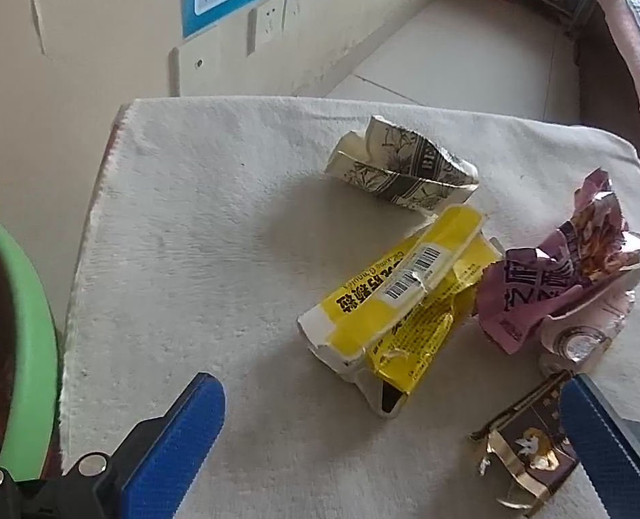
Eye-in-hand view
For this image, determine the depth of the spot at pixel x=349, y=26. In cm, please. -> Approximately 93.5 centimetres.
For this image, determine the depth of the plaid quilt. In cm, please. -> Not in the image.
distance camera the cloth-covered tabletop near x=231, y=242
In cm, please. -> Approximately 25.3 centimetres.
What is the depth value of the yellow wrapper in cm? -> Approximately 19.7 centimetres.
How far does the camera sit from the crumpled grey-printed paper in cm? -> Approximately 26.4 centimetres.
